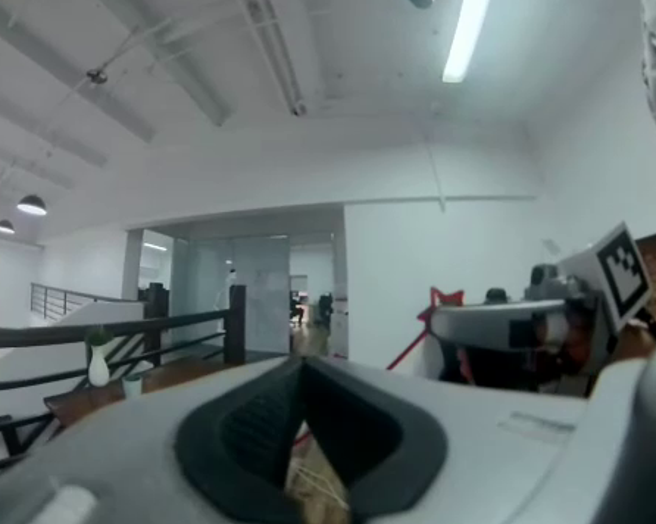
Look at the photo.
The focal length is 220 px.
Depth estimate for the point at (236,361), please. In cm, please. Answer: about 230.9cm
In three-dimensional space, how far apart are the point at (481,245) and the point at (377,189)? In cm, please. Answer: about 130.8cm
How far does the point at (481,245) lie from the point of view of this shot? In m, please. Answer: about 2.255m
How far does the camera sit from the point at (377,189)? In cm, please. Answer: about 235.6cm
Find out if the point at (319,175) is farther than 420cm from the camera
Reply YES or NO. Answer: NO
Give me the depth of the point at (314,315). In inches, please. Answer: about 260.7in
